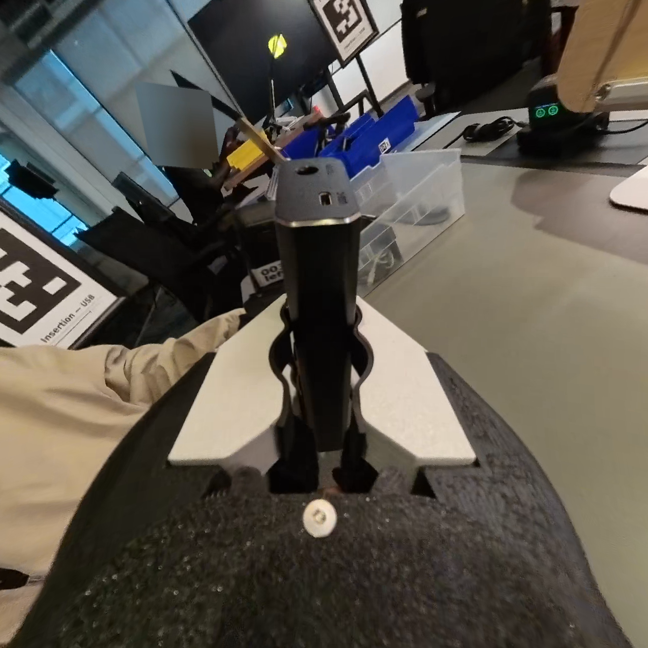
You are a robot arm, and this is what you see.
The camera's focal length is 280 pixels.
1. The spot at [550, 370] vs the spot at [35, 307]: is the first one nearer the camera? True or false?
True
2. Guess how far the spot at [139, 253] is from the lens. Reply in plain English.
It's about 1.22 meters away.
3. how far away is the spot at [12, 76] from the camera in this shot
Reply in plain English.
Approximately 3.49 meters.
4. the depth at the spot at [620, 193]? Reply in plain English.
0.33 meters or so.
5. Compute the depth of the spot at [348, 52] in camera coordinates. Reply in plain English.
Its depth is about 1.45 meters.
